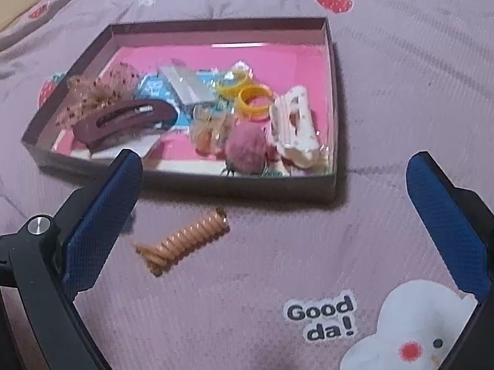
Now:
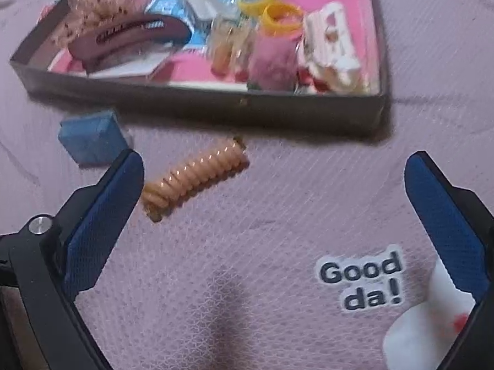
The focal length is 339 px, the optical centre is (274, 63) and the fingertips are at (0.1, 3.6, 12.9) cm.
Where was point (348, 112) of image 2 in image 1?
[308, 187]
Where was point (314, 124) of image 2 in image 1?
[281, 196]
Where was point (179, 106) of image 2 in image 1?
[170, 183]
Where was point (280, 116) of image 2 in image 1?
[253, 191]
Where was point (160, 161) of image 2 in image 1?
[158, 230]
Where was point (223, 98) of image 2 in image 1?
[205, 179]
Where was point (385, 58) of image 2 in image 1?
[341, 136]
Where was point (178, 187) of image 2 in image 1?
[173, 249]
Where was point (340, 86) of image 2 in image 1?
[303, 161]
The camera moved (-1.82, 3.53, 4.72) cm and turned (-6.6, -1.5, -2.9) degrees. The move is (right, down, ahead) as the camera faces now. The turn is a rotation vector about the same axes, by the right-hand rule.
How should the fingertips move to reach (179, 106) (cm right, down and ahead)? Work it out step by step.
In image 1: (170, 183)
Lens distortion: too large to triangulate
Depth: about 21.7 cm
Right of the camera: about -6.3 cm
Down from the camera: about 2.9 cm
From the fingertips = (right, down, depth) - fingertips = (-6.3, 2.9, 21.7) - (0.1, 3.6, 12.9) = (-6.4, -0.7, 8.8) cm
Between the fingers? no
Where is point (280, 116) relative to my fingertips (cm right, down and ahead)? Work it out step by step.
In image 1: (253, 191)
Lens distortion: too large to triangulate
Depth: about 20.9 cm
Right of the camera = (x - centre x) * depth / focal length = (280 - 274) * 20.9 / 339 = 0.4 cm
Down from the camera = (y - centre y) * depth / focal length = (116 - 63) * 20.9 / 339 = 3.3 cm
From the fingertips = (right, down, depth) - fingertips = (0.4, 3.3, 20.9) - (0.1, 3.6, 12.9) = (0.3, -0.3, 8.0) cm
Between the fingers? no
